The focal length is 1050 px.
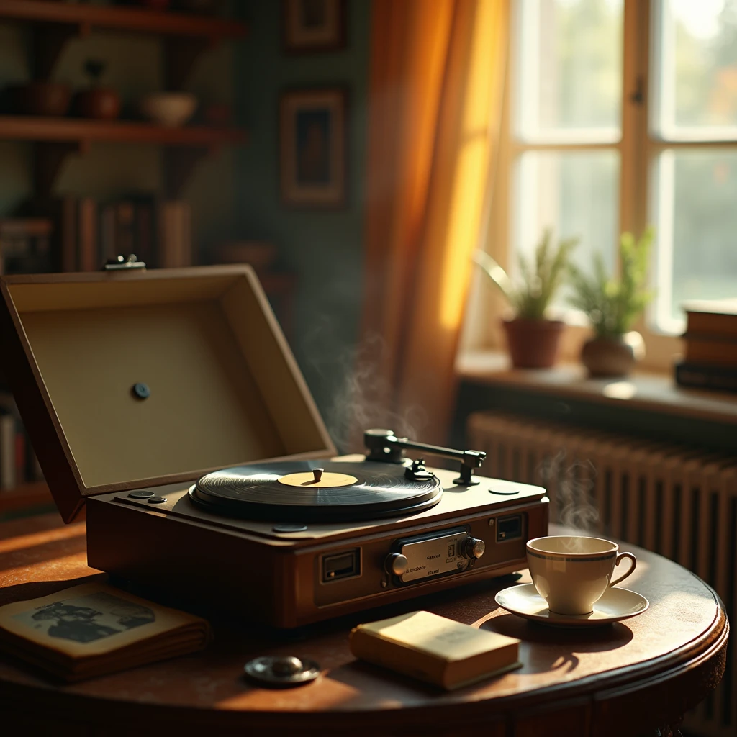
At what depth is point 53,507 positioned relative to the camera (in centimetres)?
283

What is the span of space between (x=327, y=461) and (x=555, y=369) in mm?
1376

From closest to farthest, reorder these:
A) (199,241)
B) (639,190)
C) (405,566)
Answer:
(405,566)
(639,190)
(199,241)

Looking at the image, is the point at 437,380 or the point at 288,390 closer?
the point at 288,390

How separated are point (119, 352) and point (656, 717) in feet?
3.01

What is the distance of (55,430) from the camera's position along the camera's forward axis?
1357mm

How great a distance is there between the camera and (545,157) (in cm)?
289

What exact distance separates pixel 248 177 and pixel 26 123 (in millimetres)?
856

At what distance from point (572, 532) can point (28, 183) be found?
6.36 ft

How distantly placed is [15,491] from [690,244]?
1.75m

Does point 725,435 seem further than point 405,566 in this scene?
Yes

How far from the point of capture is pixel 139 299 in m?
1.63

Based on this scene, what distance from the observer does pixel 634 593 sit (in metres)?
1.25

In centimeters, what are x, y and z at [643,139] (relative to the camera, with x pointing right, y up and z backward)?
(68, 56, -259)

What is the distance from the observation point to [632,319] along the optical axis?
2.50 meters

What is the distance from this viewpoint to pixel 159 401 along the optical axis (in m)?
1.59

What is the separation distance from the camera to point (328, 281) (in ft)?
10.3

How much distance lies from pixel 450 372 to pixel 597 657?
64.4 inches

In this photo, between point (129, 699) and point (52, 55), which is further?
point (52, 55)

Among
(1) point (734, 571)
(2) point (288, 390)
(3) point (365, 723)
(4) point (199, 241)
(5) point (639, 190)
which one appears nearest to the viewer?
(3) point (365, 723)

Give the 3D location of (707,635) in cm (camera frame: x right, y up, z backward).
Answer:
(38, -30, -118)

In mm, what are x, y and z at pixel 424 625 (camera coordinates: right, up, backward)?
(58, -267, -1098)

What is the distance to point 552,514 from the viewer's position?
2.53 meters
